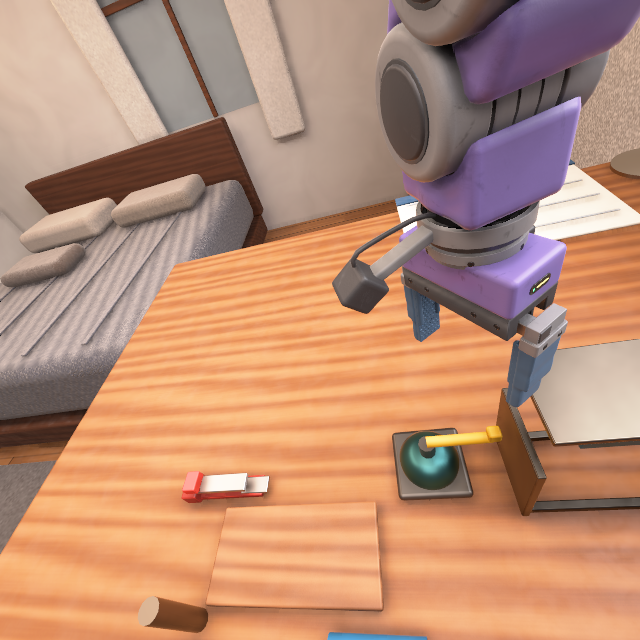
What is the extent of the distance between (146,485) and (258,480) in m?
0.25

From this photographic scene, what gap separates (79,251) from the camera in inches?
84.90

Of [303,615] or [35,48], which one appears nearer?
[303,615]

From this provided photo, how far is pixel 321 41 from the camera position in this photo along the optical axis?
2100 mm

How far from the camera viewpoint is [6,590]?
1.959 feet

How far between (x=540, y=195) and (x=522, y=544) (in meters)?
0.48

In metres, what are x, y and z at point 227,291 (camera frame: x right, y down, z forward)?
(-0.301, -0.093, 1.088)

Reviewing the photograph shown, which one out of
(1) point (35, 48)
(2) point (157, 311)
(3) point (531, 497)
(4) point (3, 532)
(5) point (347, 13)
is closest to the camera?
(3) point (531, 497)

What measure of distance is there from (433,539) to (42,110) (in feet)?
11.40

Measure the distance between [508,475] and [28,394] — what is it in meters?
1.94

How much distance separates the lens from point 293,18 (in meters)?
2.03

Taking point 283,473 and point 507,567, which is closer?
point 507,567

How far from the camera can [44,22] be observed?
2.10 m

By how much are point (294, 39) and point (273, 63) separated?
188 millimetres

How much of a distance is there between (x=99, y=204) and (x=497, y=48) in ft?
9.79

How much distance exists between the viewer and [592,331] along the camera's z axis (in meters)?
0.63

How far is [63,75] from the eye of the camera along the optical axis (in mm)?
2288

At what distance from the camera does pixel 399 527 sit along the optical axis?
497mm

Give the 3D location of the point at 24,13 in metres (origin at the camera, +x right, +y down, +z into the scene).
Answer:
(-1.830, -1.898, 2.070)

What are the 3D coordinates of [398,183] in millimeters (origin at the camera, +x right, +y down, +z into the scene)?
(634, -1102, 2700)

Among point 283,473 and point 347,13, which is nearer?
point 283,473

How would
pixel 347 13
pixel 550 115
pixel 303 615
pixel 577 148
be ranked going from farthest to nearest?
pixel 347 13, pixel 577 148, pixel 303 615, pixel 550 115

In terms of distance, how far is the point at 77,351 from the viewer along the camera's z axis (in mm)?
1427
